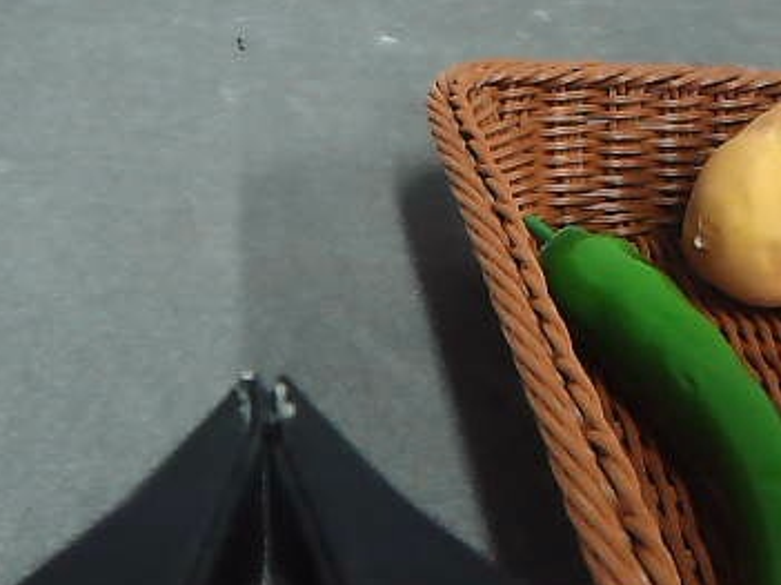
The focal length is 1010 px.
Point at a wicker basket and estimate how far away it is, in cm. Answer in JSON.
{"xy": [597, 147], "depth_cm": 36.2}
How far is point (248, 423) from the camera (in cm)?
11.5
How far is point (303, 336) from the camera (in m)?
0.32
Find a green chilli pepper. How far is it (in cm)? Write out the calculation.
Position in the image: (666, 361)
Opposite edges: (652, 431), (746, 368)
Size in pixels = √((746 − 652)² + (431 − 368)²) = 113 px
Actual size ≈ 3.0 cm
Distance from the camera = focal length × actual size ÷ size in pixels = 1010 × 3.0 ÷ 113 = 26.8 cm
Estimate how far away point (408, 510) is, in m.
0.09
